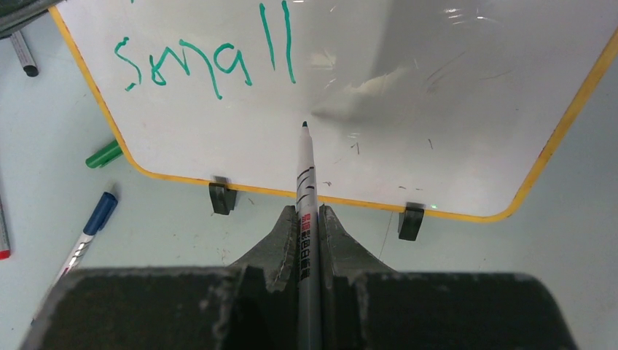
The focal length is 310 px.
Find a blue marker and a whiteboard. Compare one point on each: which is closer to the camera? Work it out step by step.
Blue marker: pixel (108, 200), depth ~ 28.8 cm
Whiteboard: pixel (430, 85), depth ~ 16.9 cm
Comparison: 16.9 < 28.8
Closer to the camera: whiteboard
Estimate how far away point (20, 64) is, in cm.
32.3
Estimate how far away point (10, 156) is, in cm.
31.7
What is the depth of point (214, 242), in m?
0.278
